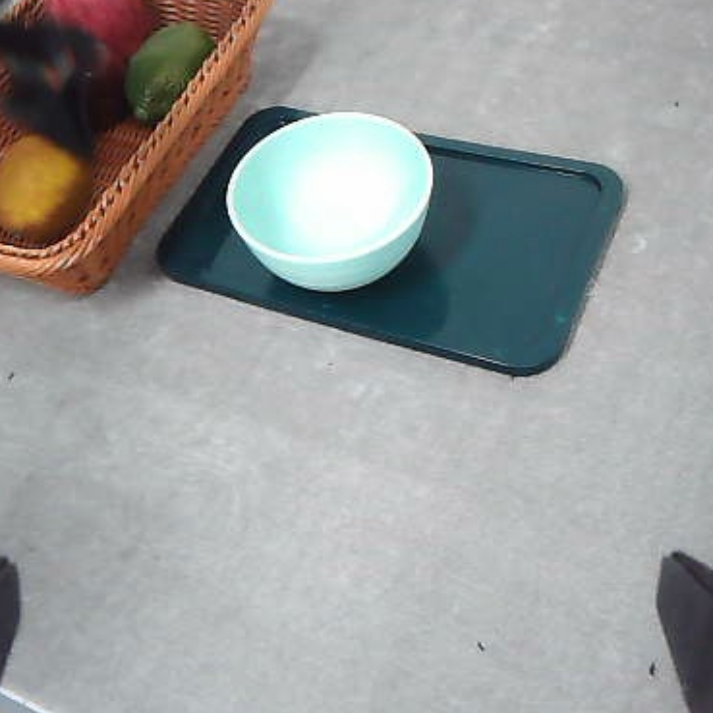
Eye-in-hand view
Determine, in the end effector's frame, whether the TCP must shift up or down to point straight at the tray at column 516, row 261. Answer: down
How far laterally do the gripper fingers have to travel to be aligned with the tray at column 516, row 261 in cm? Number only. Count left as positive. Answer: -10.6
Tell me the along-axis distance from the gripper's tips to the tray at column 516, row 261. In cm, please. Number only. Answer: 40.3
